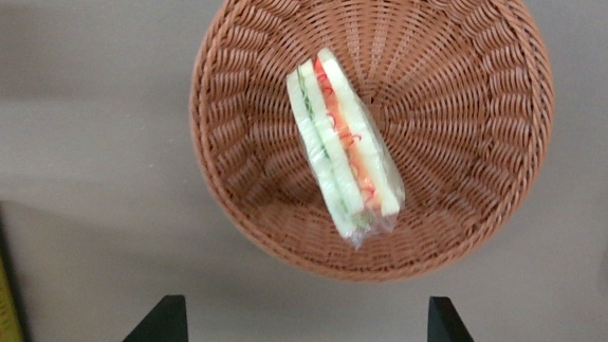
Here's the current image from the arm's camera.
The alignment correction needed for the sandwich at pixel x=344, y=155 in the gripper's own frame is fifteen millimetres right and forty-one millimetres up.
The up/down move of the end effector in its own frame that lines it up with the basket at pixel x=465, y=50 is one hundred twenty-two millimetres up.
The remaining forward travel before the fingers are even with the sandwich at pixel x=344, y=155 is one hundred forty-three millimetres.
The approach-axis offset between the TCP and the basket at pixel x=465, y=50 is two hundred eight millimetres.
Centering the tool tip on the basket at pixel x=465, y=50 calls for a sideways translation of one hundred twenty millimetres right.
